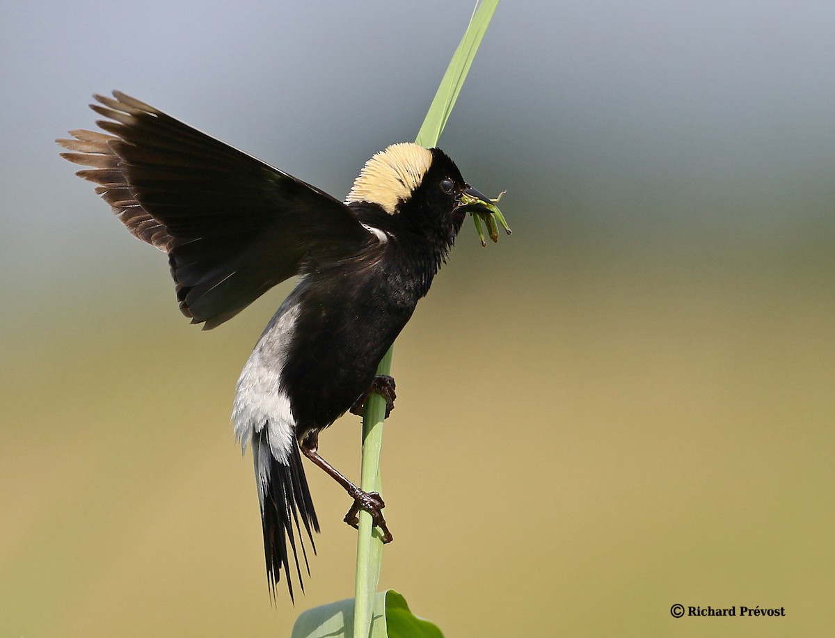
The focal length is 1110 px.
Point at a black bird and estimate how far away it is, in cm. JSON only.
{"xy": [274, 245], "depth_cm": 40.0}
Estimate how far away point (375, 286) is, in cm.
41.0
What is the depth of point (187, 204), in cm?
37.7
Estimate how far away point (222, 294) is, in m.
0.409
